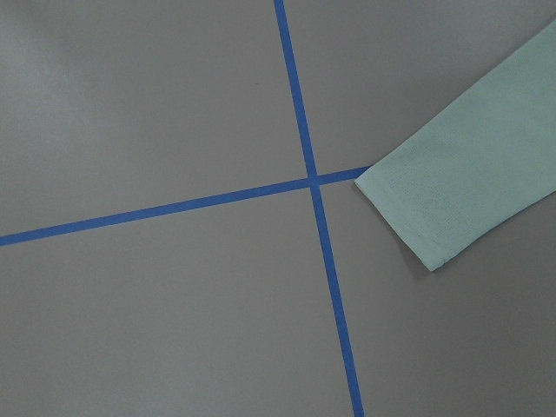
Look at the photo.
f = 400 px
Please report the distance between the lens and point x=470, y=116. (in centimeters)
About 41 centimeters.

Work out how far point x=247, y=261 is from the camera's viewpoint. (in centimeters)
About 41 centimeters.

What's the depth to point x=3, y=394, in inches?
About 16 inches.

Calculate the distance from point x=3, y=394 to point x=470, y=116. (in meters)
About 0.56 meters.

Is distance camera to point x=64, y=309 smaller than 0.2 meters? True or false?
False.

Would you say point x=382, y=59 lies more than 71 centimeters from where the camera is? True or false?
False.

